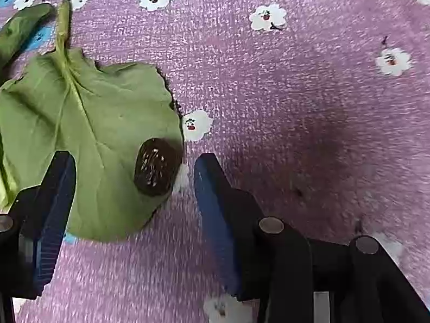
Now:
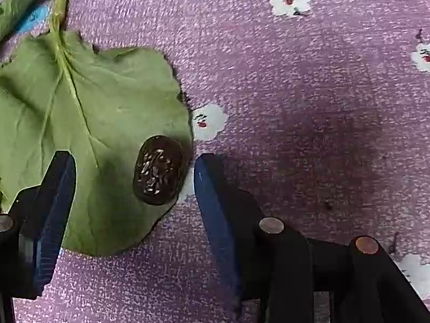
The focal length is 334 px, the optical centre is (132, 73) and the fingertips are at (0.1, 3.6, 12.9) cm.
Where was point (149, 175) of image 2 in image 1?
[147, 171]
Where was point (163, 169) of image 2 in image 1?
[158, 165]
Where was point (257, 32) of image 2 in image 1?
[238, 46]
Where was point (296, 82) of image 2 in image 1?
[271, 88]
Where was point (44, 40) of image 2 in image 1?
[51, 58]
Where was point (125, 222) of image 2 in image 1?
[128, 212]
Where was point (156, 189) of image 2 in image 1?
[153, 182]
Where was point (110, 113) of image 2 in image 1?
[113, 120]
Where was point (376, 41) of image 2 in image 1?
[344, 49]
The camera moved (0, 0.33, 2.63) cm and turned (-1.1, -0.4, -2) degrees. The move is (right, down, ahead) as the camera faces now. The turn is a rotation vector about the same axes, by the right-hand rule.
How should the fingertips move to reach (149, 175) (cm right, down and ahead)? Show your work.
In image 1: (147, 171)
Lens distortion: too large to triangulate
Depth by eye ≈ 12.1 cm
Right of the camera = (x − centre x) × depth / focal length = (149 − 132) × 12.1 / 334 = 0.6 cm
Down from the camera = (y − centre y) × depth / focal length = (175 − 73) × 12.1 / 334 = 3.7 cm
From the fingertips = (right, down, depth) − fingertips = (0.6, 3.7, 12.1) − (0.1, 3.6, 12.9) = (0.5, 0.1, -0.8) cm
If I closed now, would that point be between the fingertips? yes
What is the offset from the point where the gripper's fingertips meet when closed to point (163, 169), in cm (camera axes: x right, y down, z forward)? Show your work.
In image 1: (158, 165)
Lens distortion: small
Without the rotation = (158, 165) rotated by (1.1, 0.4, 2) degrees = (157, 159)
Shift in y = 159 − 169 = -10 px
Pixels from centre = 159 − 73 = 86 px
Depth = (focal length × move down − pixels from centre × move ahead) / shift = (334 × 0.33 − 86 × 2.63) / (-10) = (110.22 − 226.18) / (-10) = -115.96 / (-10) = 11.6 cm
Right of the camera = (x − centre x) × depth / focal length = (163 − 132) × 11.6 / 334 = 1.1 cm
Down from the camera = (y − centre y) × depth / focal length = (169 − 73) × 11.6 / 334 = 3.3 cm
From the fingertips = (right, down, depth) − fingertips = (1.1, 3.3, 11.6) − (0.1, 3.6, 12.9) = (1.0, -0.3, -1.3) cm
If I closed now, would that point be between the fingertips? yes
